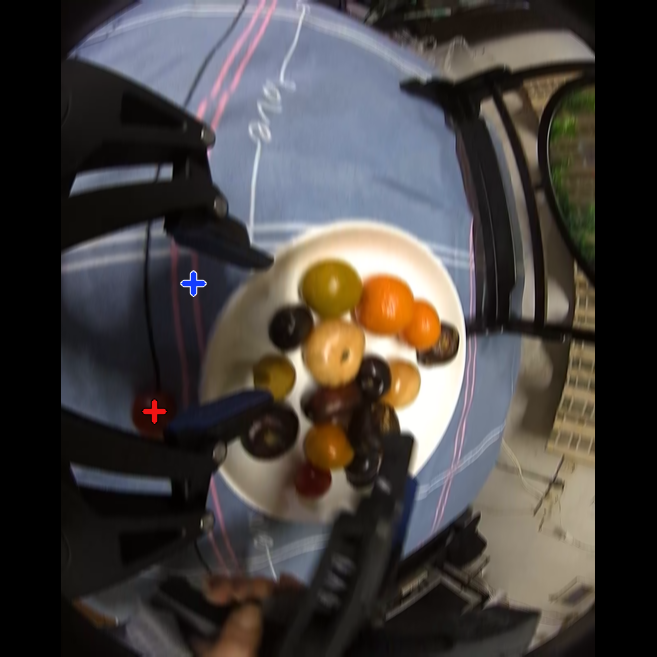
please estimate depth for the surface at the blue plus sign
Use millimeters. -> Around 142 millimeters.
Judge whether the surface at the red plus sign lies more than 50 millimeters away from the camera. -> Yes.
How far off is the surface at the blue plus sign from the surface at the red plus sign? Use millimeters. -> Around 84 millimeters.
